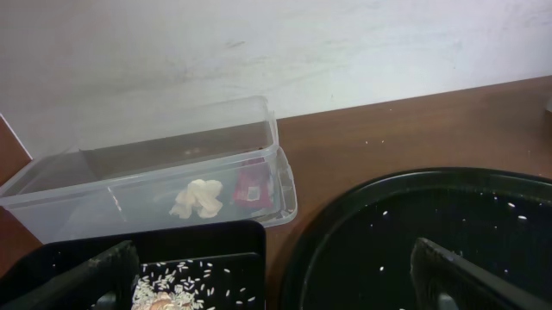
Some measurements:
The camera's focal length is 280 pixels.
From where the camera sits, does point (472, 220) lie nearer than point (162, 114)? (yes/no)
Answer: Yes.
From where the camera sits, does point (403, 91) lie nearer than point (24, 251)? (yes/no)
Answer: No.
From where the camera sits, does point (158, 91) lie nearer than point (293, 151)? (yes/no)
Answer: No.
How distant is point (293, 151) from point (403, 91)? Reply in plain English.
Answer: Going straight from point (403, 91) to point (293, 151) covers 313 millimetres.
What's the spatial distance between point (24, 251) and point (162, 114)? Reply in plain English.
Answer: distance from point (24, 251) to point (162, 114) is roughly 334 millimetres
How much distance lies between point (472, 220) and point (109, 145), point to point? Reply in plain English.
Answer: Straight-line distance, point (472, 220) to point (109, 145): 684 millimetres.
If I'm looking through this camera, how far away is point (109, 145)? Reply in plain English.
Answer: The estimated depth of point (109, 145) from the camera is 630 millimetres.
